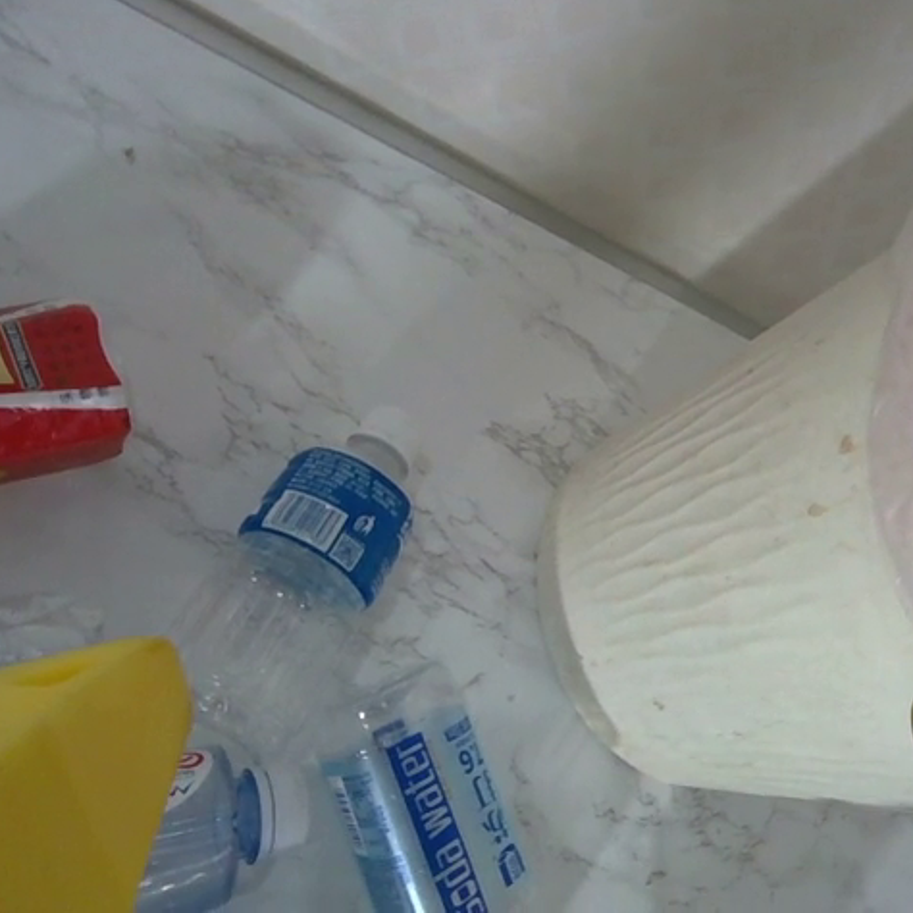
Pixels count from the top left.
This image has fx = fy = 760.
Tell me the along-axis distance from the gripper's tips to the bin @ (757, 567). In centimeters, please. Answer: approximately 15.6 centimeters
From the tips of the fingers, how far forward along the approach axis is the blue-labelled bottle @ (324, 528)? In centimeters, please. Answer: approximately 17.5 centimeters
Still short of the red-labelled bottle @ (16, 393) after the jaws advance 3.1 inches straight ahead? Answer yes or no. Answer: yes
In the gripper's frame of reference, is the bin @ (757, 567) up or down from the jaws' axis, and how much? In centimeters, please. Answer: down: 10.5 centimeters
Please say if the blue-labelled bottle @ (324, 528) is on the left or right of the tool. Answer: left
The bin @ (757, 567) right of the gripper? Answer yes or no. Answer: yes
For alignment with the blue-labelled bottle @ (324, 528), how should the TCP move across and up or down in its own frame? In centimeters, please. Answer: left: 9.1 centimeters, down: 10.3 centimeters
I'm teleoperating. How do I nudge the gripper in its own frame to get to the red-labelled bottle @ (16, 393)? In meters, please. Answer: left: 0.187 meters, down: 0.039 meters, forward: 0.163 meters
